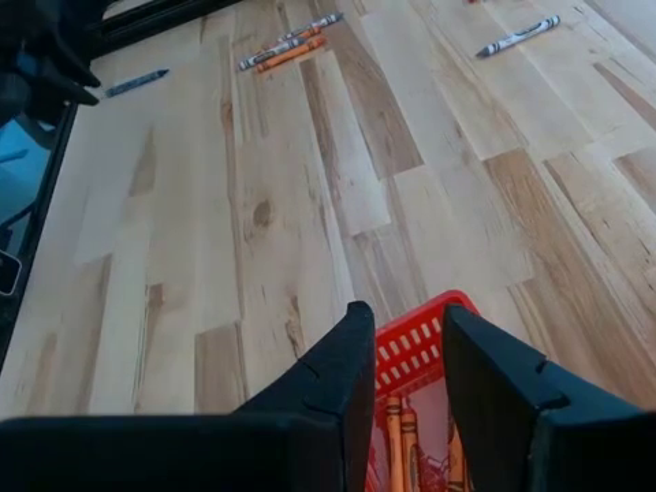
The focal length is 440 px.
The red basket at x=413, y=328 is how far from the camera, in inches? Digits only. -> 9.8
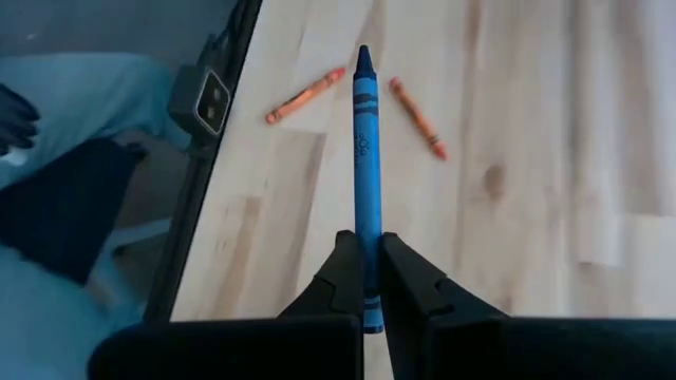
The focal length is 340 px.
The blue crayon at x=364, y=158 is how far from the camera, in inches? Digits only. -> 4.0
